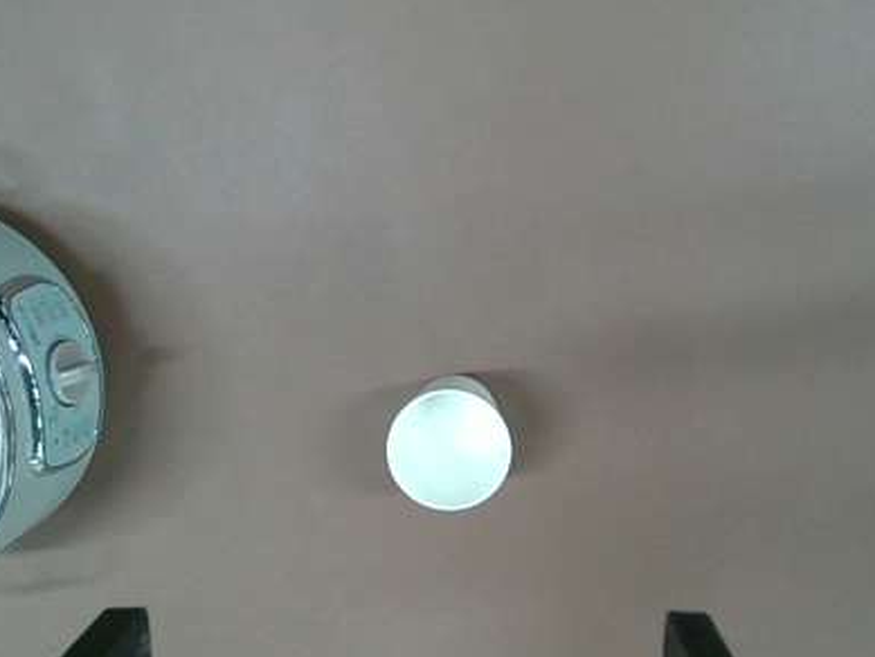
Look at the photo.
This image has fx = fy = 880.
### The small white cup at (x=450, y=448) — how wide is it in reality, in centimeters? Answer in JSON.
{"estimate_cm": 7.3}

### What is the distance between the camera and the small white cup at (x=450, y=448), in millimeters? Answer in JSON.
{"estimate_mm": 516}

